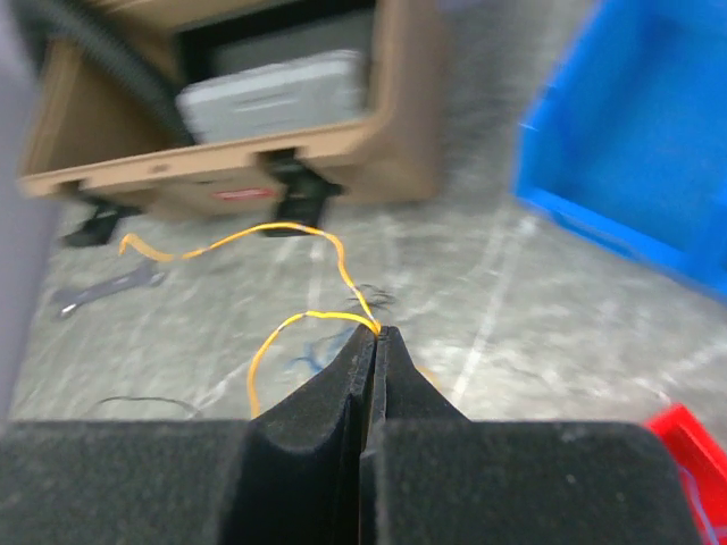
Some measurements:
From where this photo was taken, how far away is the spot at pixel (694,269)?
about 33.0 cm
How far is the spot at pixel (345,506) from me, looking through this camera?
about 6.2 cm
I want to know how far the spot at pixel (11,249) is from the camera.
about 79.6 cm
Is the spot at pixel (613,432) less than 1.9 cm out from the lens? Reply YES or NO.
NO
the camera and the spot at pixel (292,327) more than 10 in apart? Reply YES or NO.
YES
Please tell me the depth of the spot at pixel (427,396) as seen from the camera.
about 8.7 cm
